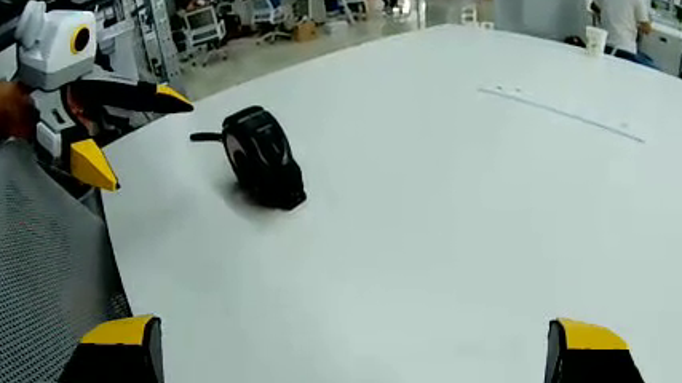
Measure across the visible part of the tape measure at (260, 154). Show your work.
True span ≈ 11.2 cm
Edge pixels: (223, 119), (304, 195)
Apparent span = √((304 - 223)² + (195 - 119)²) = 111 px
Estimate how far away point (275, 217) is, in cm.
30.8
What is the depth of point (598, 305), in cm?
18.1
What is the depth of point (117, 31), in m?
0.953
